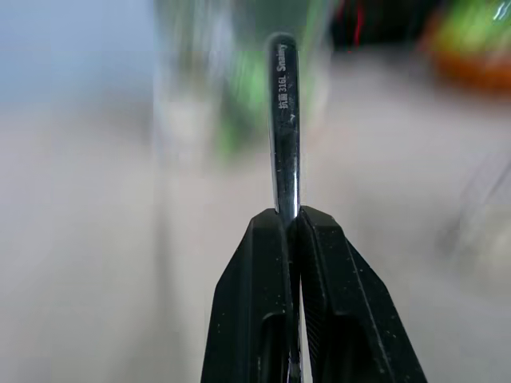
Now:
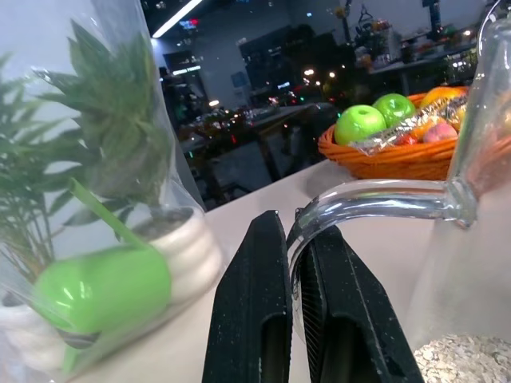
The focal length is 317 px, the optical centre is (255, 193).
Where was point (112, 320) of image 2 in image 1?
hidden
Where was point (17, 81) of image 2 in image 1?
out of view
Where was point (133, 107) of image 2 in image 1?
out of view
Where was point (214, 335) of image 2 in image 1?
on the gripper
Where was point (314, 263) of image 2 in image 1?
on the gripper
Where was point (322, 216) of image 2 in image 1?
moved
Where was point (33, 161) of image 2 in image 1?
out of view
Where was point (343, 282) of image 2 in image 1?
on the gripper
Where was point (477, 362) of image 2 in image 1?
out of view
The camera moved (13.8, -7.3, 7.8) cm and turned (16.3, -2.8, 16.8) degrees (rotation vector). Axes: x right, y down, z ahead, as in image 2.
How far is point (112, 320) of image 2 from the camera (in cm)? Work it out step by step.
In image 1: hidden, so can't triangulate
Depth ≈ 22.4 cm
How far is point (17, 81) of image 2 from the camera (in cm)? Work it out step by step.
In image 1: out of view, so can't triangulate
Depth ≈ 19.4 cm
